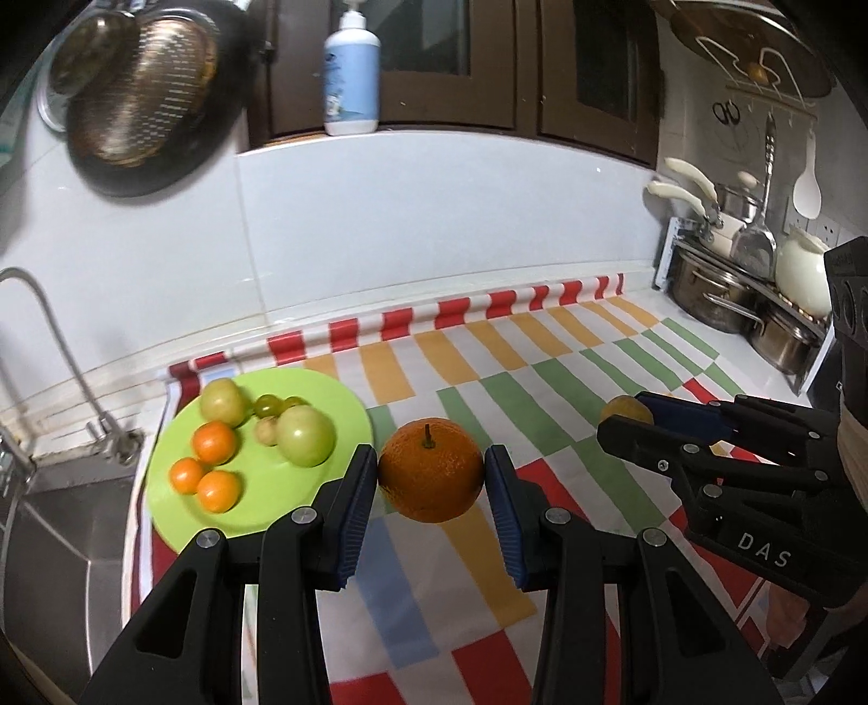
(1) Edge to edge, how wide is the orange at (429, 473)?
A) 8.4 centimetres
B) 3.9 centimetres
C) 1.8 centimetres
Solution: B
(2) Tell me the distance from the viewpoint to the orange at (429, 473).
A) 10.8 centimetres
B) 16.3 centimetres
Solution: A
